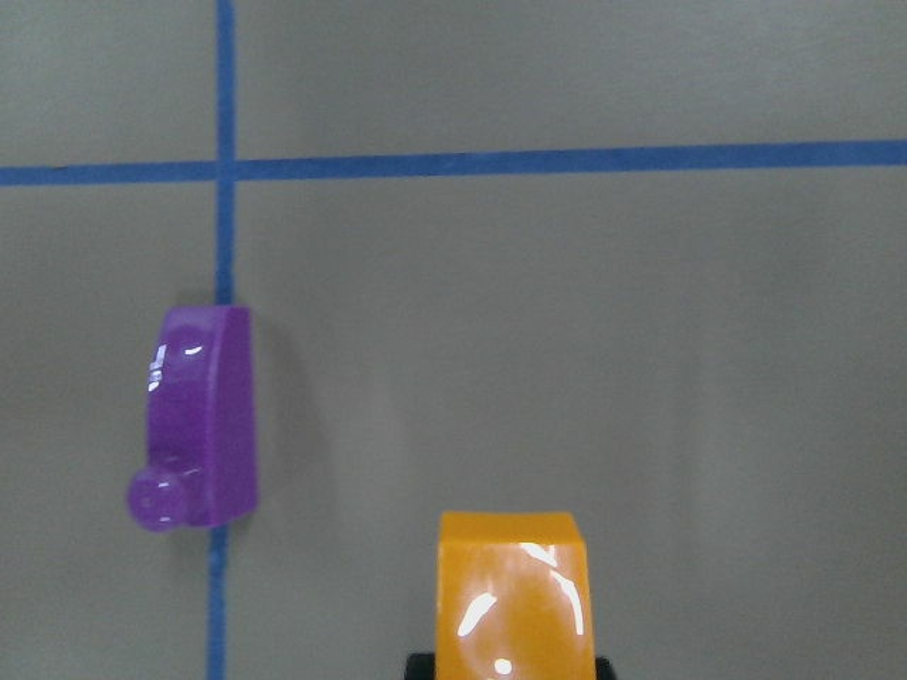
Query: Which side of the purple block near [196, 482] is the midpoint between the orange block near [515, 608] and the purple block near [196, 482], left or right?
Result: right
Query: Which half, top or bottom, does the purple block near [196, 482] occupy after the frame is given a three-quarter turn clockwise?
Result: bottom
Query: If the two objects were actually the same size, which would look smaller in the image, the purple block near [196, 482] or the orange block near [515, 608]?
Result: the purple block
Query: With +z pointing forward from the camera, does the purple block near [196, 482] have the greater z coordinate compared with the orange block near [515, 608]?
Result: yes
